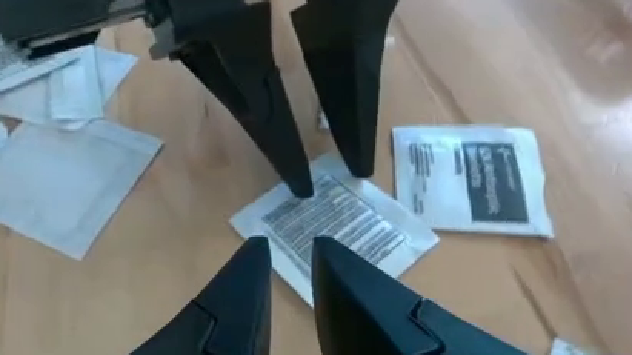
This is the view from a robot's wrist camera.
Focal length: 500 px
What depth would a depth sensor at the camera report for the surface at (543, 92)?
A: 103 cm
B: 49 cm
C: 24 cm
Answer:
C: 24 cm
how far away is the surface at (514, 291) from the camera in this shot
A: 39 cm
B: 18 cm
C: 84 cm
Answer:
B: 18 cm
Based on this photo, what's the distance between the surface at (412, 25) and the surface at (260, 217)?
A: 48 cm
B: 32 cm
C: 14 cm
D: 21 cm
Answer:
C: 14 cm
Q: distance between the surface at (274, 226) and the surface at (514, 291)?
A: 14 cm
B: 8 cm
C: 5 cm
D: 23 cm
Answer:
B: 8 cm
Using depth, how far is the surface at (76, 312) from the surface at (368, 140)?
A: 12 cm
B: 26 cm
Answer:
A: 12 cm
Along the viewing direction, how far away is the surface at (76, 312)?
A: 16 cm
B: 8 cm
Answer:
A: 16 cm
